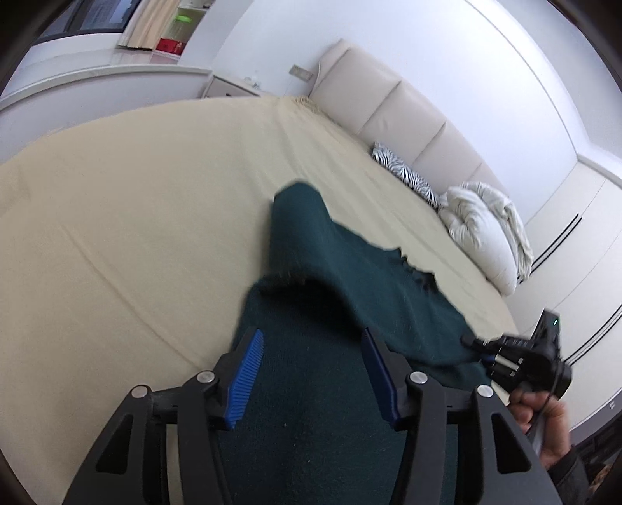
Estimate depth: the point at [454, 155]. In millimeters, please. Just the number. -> 1332
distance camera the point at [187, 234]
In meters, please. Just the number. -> 0.155
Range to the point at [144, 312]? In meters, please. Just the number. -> 0.103
